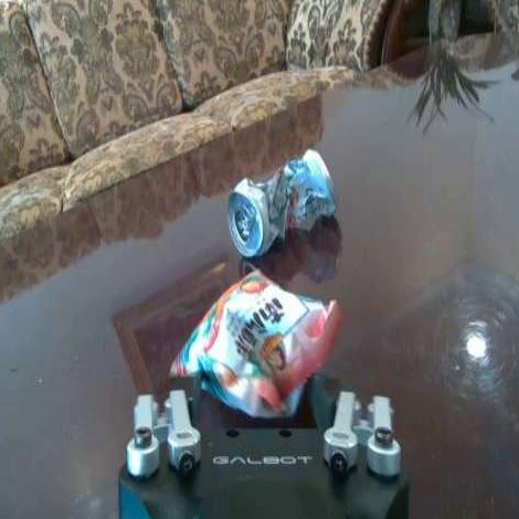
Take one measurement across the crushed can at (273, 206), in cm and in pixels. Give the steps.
Actual size ~ 11.7 cm
Edges: (229, 229), (331, 178)
Size in pixels = sqrt((331 - 229)**2 + (229 - 178)**2) = 114 px
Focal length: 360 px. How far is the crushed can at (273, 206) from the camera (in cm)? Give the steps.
Distance = focal length * actual size / size in pixels = 360 * 11.7 / 114 = 36.9 cm
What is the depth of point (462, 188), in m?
0.38
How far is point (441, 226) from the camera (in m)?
0.34
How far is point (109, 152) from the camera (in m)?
1.23
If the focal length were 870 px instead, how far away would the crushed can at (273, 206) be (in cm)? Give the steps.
Distance = focal length * actual size / size in pixels = 870 * 11.7 / 114 = 89.3 cm
